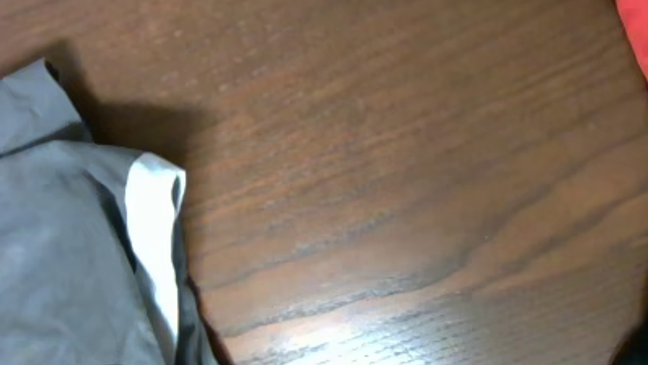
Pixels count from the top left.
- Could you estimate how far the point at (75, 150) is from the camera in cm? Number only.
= 25.8
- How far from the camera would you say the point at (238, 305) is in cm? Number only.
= 26.4
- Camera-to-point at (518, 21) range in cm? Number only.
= 23.3
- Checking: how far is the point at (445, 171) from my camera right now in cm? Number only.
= 24.3
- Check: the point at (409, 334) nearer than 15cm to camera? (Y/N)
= N
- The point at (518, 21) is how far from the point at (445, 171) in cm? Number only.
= 7.5
